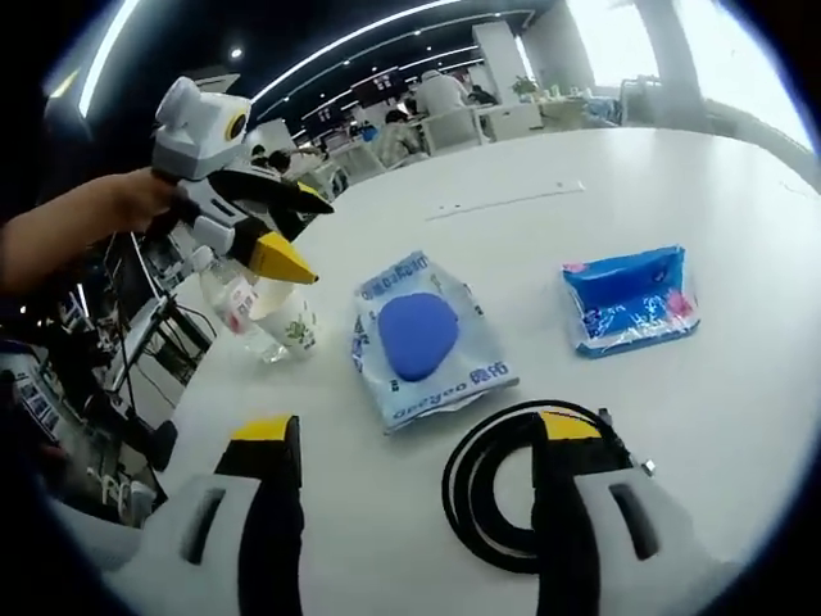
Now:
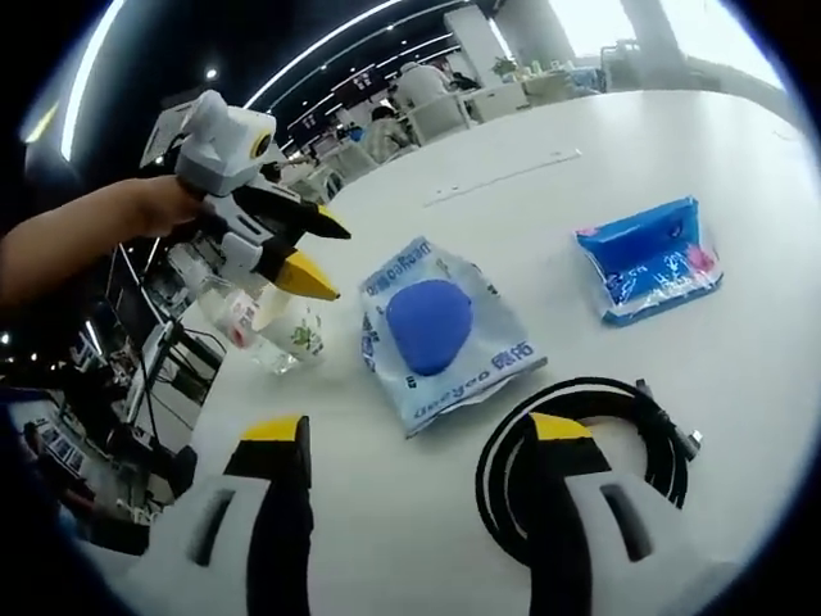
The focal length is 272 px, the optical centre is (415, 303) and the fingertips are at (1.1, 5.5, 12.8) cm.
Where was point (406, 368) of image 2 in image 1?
[390, 372]
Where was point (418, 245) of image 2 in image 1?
[416, 259]
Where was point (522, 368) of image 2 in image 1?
[496, 385]
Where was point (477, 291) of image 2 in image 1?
[465, 310]
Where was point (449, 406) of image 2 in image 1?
[426, 411]
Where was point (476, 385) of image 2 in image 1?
[453, 395]
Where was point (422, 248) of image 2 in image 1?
[419, 262]
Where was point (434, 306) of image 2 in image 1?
[423, 317]
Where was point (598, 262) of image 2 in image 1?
[579, 297]
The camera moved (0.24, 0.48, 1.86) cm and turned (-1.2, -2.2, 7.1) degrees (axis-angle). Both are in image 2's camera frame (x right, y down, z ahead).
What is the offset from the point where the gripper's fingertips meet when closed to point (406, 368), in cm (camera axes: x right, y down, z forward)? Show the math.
Match in image 1: (390, 372)
Lens distortion: small
With the camera's turn undone = (390, 372) rotated by (1.2, 2.2, -7.1) degrees = (409, 368)
Shift in x = 409 - 406 = 3 px, too small to triangulate
Estimated depth ~ 21.7 cm
Right of the camera ~ -0.8 cm
Down from the camera ~ 5.4 cm
From the fingertips = (right, down, depth) - fingertips = (-0.8, 5.4, 21.7) - (1.1, 5.5, 12.8) = (-1.9, -0.1, 8.9) cm
Would closing now pinch that exact spot? no
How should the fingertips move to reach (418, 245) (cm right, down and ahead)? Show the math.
Match in image 1: (416, 259)
Lens distortion: small
With the camera's turn undone = (416, 259) rotated by (1.2, 2.2, -7.1) degrees = (421, 253)
Shift in y = 253 - 245 = 8 px, too small to triangulate
Estimated depth ~ 31.0 cm
Right of the camera = (x - centre x) * depth / focal length = (418 - 415) * 31.0 / 272 = 0.3 cm
Down from the camera = (y - centre y) * depth / focal length = (245 - 303) * 31.0 / 272 = -6.6 cm
From the fingertips = (right, down, depth) - fingertips = (0.3, -6.6, 31.0) - (1.1, 5.5, 12.8) = (-0.8, -12.1, 18.2) cm
Would closing now pinch that exact spot? no
